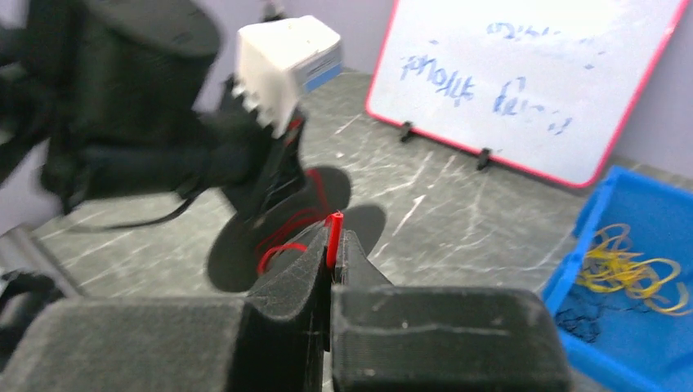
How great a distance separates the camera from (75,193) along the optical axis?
187 mm

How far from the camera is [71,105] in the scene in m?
0.165

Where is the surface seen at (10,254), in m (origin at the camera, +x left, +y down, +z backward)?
(0.547, 0.096, -0.560)

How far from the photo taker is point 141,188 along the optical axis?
20.5cm

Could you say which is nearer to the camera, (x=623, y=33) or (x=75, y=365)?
(x=75, y=365)

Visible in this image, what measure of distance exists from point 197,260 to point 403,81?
18.73 inches

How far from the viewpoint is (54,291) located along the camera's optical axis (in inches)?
15.08

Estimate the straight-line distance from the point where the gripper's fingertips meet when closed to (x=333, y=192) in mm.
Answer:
252

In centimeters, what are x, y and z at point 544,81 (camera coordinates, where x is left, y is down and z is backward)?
(-29.7, -17.5, -54.5)

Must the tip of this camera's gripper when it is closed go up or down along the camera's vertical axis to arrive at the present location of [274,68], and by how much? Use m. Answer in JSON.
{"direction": "up", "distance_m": 0.096}

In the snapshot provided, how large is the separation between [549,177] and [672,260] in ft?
0.604

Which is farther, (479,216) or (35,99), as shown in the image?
(479,216)

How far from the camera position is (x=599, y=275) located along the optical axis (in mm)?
458

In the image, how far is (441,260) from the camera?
1.665 ft

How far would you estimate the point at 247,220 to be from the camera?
0.900 feet

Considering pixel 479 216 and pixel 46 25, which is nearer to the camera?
pixel 46 25

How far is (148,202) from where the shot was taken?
0.620 m

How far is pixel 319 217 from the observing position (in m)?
0.387

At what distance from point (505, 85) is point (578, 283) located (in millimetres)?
320

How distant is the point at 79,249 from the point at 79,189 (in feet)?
1.596

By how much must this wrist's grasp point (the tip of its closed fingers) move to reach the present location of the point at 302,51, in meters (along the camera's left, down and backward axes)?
(0.025, -0.106, -0.066)

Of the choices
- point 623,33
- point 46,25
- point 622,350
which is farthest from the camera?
point 623,33

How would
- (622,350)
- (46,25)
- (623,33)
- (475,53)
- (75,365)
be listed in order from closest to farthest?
(75,365) → (46,25) → (622,350) → (623,33) → (475,53)

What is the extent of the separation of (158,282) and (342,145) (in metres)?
0.388

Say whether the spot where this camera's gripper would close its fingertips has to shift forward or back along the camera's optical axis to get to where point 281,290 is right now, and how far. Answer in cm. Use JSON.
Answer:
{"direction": "back", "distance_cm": 6.6}

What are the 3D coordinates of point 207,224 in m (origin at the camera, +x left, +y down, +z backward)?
(0.239, 0.049, -0.579)

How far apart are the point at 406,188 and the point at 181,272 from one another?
0.376 m
